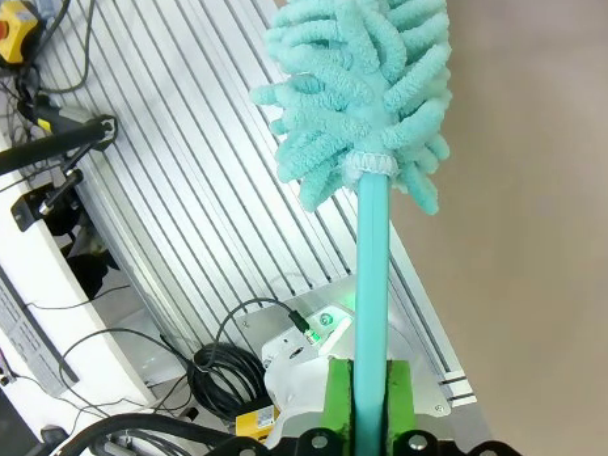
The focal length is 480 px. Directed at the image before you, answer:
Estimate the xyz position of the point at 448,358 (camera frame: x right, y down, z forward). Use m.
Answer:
(0.194, 0.175, 0.606)

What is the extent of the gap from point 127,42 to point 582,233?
587mm

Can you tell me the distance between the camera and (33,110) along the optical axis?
0.675m

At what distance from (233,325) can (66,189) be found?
32.4 cm

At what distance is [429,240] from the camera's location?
38.5 centimetres

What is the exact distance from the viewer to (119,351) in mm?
703

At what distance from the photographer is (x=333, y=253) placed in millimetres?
592

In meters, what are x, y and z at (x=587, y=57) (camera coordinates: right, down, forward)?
(0.191, -0.120, 0.274)

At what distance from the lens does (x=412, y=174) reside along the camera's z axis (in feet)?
0.509

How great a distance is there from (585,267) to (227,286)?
503mm

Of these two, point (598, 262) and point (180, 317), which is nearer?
point (598, 262)

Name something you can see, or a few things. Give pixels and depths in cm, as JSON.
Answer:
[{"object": "handle", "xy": [371, 264], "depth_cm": 14.3}]

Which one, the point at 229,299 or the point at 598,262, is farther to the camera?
the point at 229,299

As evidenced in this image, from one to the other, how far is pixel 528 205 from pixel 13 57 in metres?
0.732

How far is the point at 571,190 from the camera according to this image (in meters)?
0.314

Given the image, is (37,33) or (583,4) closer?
(583,4)

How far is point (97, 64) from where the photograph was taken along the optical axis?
627 mm

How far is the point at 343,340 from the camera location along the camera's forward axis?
566 millimetres
